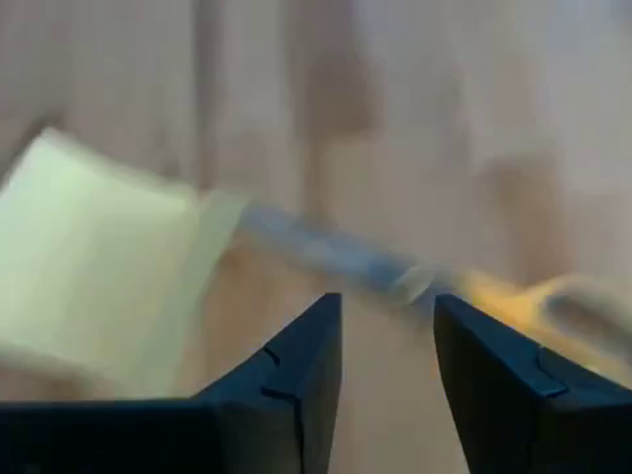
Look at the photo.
The camera is separated from point [273, 107] by 8.2 inches.
A straight line from point [26, 340] to point [84, 50] would be 5.4 inches long.
The z-distance from the camera to point [213, 308] is 6.8 inches.
Measured in 3D, the distance from point [213, 308] to point [356, 242] is 2.5 inches.
The nearer to the camera, of point [277, 80] and point [26, 340], is point [26, 340].
As for point [84, 50] and point [231, 295], the farther away is point [84, 50].
